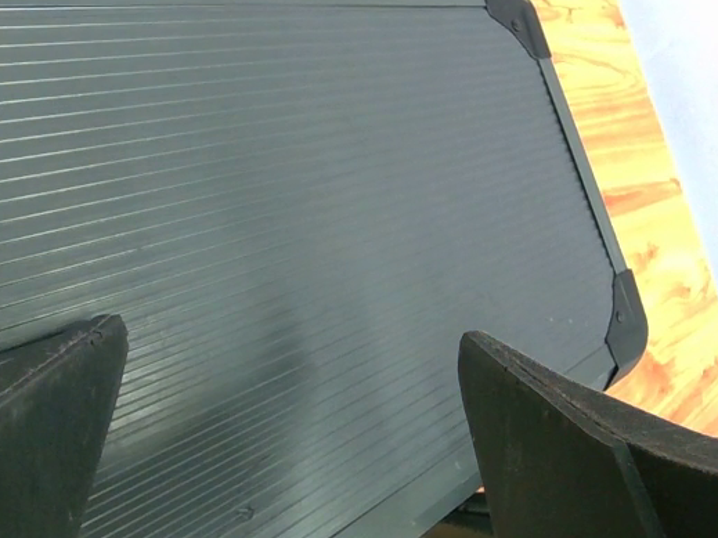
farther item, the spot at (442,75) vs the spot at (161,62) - The spot at (442,75)
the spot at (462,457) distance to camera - 22cm
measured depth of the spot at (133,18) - 17cm
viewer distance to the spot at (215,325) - 16cm
